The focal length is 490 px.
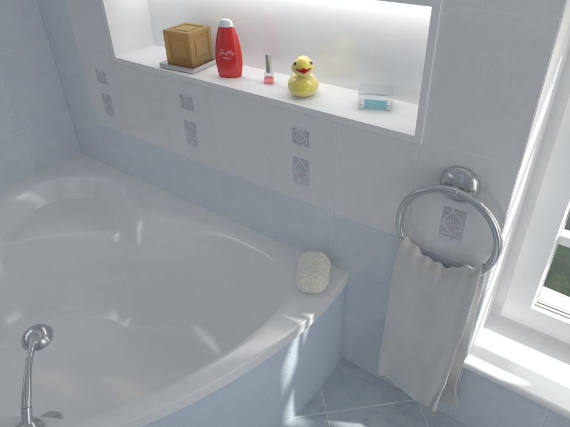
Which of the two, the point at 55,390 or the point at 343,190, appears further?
the point at 55,390

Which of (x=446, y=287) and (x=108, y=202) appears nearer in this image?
(x=446, y=287)

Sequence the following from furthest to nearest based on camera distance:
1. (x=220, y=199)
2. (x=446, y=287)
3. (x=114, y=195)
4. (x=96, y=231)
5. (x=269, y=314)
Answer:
(x=114, y=195) → (x=96, y=231) → (x=220, y=199) → (x=269, y=314) → (x=446, y=287)

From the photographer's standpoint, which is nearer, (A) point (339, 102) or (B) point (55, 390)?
(A) point (339, 102)

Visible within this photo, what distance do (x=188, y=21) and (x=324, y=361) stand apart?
4.45ft

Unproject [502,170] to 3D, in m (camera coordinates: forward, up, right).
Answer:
(1.19, 0.10, 0.52)

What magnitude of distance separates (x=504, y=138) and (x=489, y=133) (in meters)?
0.04

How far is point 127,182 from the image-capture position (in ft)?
7.31

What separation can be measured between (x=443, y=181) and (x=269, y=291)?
77 cm

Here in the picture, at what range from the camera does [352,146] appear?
1.43m

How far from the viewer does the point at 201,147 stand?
186cm

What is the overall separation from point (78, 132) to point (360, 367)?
1698mm

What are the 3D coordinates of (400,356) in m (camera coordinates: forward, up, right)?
(1.63, -0.47, 0.38)

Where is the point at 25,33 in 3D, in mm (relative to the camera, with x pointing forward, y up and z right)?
(2068, 754, -1088)

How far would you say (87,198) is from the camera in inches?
90.0

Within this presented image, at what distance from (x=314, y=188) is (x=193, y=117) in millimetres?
546

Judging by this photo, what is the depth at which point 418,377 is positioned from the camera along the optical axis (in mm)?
1609

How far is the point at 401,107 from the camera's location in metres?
1.44

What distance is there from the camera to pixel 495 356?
152 centimetres

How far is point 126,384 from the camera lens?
6.04 ft

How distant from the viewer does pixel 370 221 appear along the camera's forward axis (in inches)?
59.8

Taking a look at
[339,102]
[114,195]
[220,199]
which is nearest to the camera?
[339,102]

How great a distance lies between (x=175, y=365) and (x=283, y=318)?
2.06 feet
